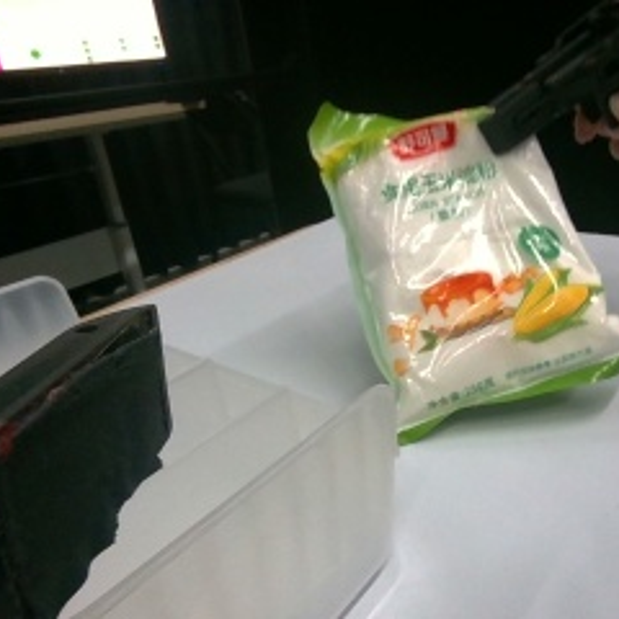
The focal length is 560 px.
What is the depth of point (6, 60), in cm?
146.9
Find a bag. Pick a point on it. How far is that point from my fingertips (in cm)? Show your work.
Where the fingertips would meet: pixel (437, 347), depth ≈ 11.4 cm
Bag: pixel (475, 259), depth ≈ 31.3 cm
Ahead = object depth − fingertip depth = 31.3 − 11.4 = 19.9 cm
Right of the fingertips ≈ 3.8 cm
Down from the fingertips ≈ -3.6 cm
Distance = √(ahead² + right² + down²) = √(19.9² + 3.8² + (-3.6)²) = 20.6 cm
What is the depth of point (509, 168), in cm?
32.9
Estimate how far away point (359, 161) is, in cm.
33.2
